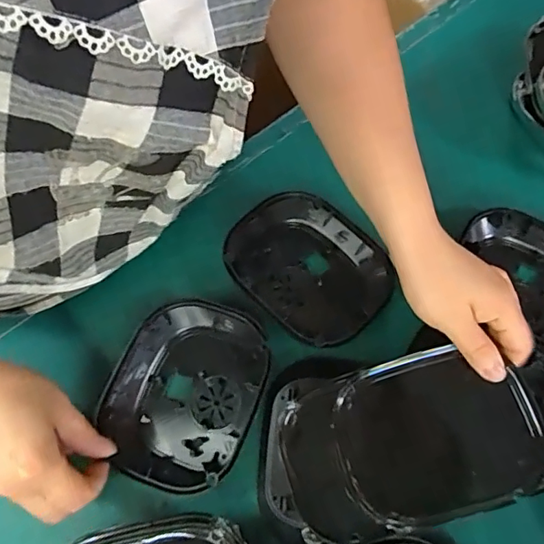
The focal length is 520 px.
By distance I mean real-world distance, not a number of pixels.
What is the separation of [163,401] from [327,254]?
189mm

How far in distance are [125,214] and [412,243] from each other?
7.66 inches

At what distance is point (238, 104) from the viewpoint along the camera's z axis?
0.773 ft

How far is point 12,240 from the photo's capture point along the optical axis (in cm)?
30.1

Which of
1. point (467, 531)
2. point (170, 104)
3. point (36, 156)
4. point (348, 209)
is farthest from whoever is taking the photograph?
point (348, 209)

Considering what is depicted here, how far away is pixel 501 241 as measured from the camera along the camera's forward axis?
46.9cm

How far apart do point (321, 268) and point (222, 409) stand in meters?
0.15

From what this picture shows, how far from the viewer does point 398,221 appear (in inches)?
14.18

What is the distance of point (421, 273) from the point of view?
1.180 ft

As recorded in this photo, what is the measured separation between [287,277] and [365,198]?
0.12m

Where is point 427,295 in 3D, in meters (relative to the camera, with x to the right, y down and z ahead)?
(0.109, 0.016, 0.362)

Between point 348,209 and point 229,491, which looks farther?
point 348,209

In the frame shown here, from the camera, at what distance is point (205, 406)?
1.389ft

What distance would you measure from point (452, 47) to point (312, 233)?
16.15 inches

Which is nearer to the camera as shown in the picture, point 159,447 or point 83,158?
point 83,158

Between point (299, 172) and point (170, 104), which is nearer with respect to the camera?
point (170, 104)

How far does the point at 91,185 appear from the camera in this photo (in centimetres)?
30.4

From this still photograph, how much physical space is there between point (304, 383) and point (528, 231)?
9.99 inches

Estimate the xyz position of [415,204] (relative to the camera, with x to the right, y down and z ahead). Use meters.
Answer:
(0.100, -0.047, 0.358)

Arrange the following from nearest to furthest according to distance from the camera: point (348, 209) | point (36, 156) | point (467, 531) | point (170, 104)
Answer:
1. point (170, 104)
2. point (36, 156)
3. point (467, 531)
4. point (348, 209)

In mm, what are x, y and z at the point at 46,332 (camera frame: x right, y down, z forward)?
(-197, 52, 470)

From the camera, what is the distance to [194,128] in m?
0.24

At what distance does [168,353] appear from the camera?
440 mm
